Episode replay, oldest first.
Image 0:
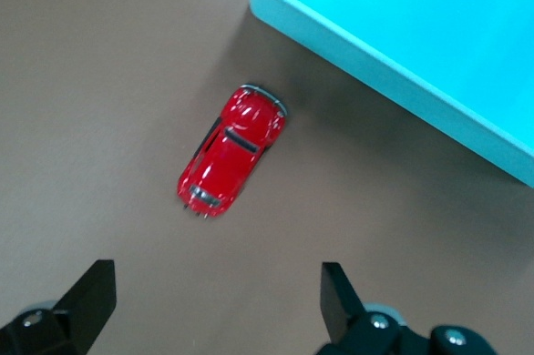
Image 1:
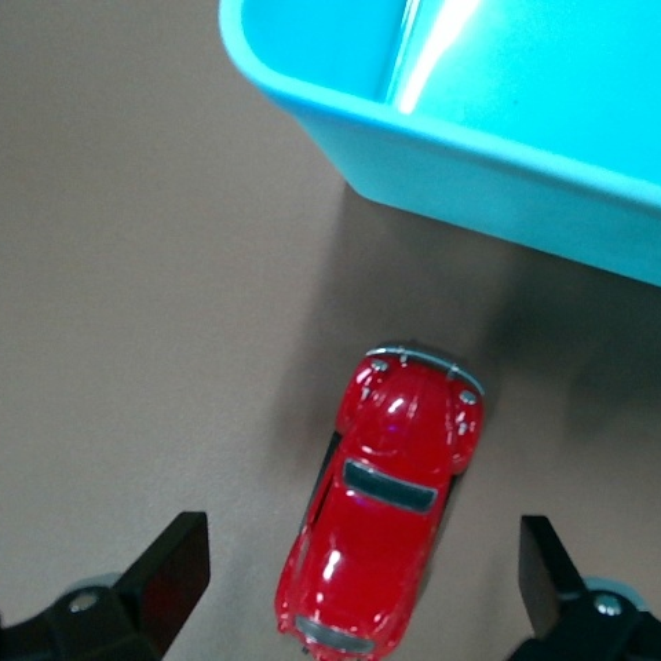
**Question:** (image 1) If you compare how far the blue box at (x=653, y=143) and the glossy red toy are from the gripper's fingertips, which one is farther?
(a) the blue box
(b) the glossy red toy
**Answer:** a

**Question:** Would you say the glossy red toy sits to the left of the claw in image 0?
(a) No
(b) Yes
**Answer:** a

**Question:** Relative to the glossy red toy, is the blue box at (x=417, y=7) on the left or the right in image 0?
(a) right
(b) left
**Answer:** a

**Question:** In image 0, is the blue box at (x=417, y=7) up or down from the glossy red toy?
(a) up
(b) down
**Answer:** a

